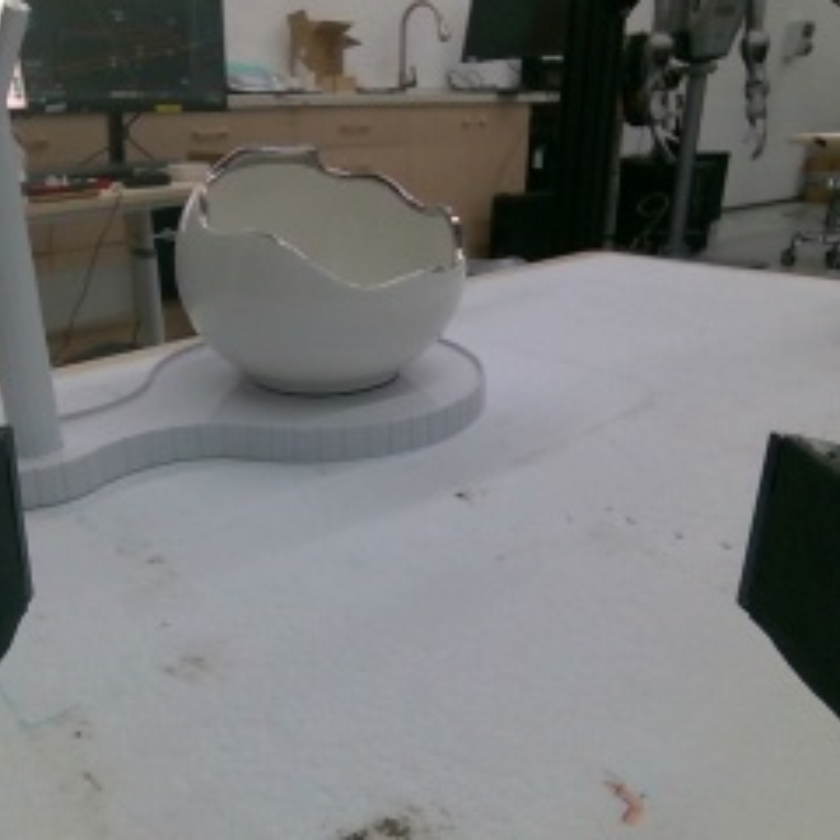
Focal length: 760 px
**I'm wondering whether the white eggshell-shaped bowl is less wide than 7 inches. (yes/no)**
Yes.

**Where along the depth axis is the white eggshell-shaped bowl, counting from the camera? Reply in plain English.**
12.2 inches.

